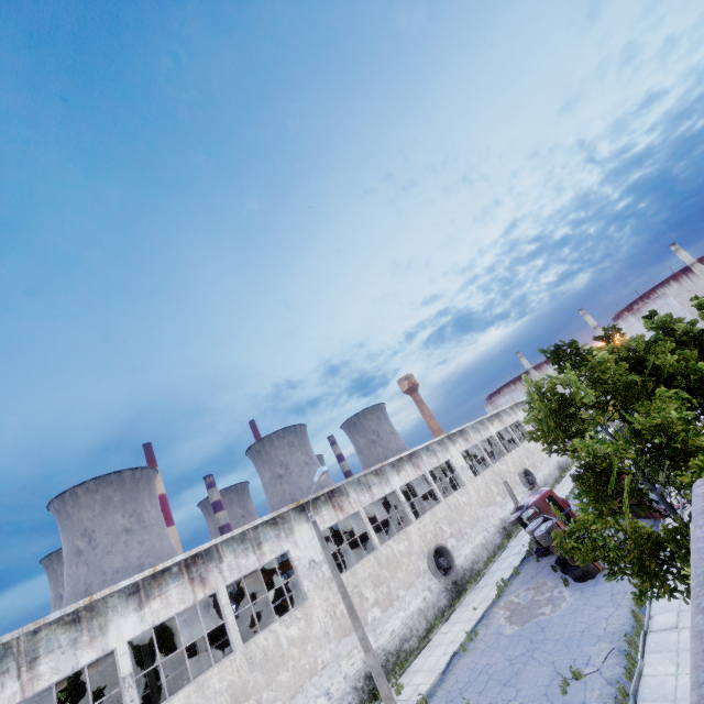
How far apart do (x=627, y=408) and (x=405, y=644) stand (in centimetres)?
1912

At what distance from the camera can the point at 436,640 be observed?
65.6ft

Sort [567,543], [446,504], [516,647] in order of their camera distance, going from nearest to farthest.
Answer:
[567,543] < [516,647] < [446,504]

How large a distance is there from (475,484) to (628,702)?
22.8 m

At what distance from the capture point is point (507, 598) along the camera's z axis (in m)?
20.1

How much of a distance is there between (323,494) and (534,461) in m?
29.6

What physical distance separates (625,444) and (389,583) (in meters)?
18.6

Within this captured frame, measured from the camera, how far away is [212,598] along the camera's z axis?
103 feet

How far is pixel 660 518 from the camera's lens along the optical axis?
754 inches

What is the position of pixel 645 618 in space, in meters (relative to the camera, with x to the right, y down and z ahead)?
(10.75, 9.79, 12.91)

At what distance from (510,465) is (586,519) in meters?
31.4

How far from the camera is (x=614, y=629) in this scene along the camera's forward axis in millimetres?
13227

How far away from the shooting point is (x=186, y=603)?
15.7m

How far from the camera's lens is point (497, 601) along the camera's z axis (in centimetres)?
2055

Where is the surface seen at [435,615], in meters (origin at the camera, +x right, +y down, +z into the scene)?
(5.24, 16.63, 22.22)

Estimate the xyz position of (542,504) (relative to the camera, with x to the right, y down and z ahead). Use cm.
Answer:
(1289, 1029, 2378)

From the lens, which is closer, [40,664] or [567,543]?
[567,543]

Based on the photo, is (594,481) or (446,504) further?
(446,504)

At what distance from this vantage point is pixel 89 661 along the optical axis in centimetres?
1312

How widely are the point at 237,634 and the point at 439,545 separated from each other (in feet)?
47.4

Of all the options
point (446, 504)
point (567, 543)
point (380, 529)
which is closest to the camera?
point (567, 543)

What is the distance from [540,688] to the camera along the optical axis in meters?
12.4

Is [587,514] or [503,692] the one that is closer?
[587,514]
